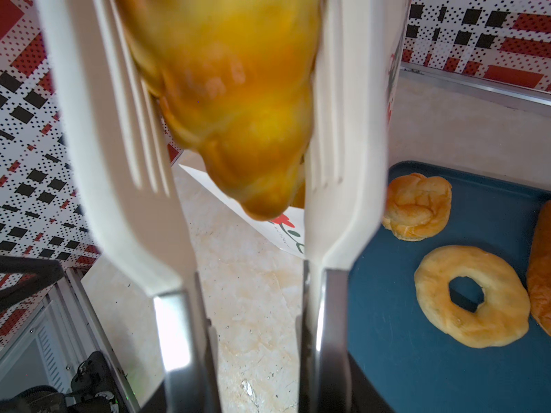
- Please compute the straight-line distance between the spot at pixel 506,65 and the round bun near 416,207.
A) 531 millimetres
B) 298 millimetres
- B
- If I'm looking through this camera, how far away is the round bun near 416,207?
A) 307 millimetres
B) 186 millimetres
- A
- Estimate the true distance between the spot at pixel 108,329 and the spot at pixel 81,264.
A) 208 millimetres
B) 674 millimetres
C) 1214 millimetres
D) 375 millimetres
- A
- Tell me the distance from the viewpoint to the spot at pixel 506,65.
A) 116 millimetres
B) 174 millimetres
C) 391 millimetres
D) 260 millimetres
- C
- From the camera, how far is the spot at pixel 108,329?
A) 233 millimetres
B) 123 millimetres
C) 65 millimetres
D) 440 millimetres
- D
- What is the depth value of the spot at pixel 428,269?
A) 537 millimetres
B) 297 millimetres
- B
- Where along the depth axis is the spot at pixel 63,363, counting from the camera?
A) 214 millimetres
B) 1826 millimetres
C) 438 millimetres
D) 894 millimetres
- C
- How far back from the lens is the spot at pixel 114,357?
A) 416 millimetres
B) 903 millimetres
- A
